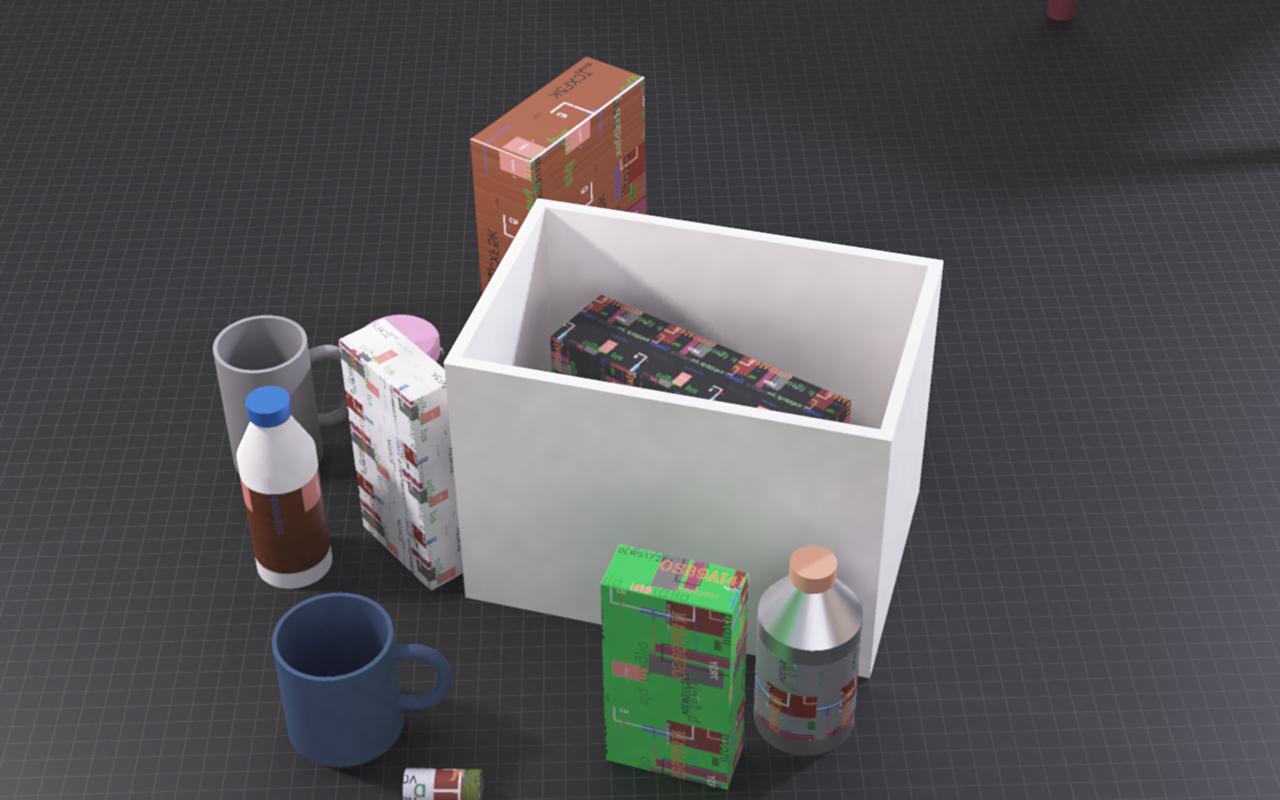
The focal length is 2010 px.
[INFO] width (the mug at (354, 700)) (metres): 0.11
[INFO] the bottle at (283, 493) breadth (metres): 0.05
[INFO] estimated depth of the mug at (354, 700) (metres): 1.32
